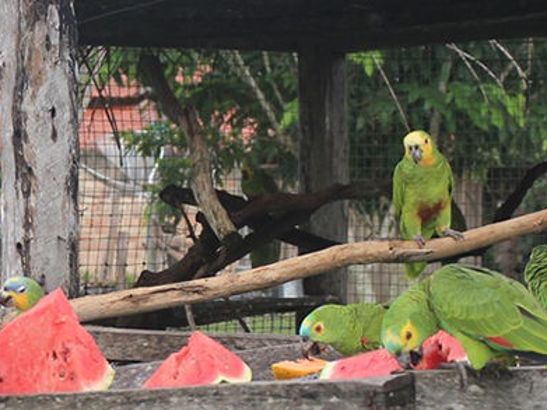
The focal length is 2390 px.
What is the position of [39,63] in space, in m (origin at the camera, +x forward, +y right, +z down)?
(6.02, -0.59, -0.36)

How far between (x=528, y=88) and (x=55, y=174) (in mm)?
7210

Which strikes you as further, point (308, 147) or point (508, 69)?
point (508, 69)

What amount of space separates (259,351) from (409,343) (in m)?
1.42

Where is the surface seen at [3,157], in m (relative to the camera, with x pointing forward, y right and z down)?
(6.13, -0.69, -0.12)

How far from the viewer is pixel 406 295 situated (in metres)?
4.81

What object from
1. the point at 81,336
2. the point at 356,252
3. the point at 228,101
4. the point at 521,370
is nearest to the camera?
the point at 521,370

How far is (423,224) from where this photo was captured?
8.78 meters

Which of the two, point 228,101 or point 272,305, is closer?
point 272,305

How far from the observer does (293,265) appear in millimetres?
6880

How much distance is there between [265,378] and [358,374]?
0.85 m

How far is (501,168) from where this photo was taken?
48.9 ft

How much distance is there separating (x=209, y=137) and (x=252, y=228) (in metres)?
5.09

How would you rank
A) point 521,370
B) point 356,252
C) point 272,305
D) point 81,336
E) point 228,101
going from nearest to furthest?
point 521,370 < point 81,336 < point 356,252 < point 272,305 < point 228,101

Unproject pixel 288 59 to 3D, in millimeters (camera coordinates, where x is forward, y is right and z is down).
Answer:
(16307, 105, -992)

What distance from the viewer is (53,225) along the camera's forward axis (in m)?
6.06

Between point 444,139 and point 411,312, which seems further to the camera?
point 444,139

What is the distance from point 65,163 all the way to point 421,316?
1655 millimetres

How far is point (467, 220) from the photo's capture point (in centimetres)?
1597

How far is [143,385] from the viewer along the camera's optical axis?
5541 mm

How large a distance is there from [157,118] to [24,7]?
39.6ft

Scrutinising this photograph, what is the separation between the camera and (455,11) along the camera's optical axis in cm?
997

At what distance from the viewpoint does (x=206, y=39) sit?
1084 centimetres
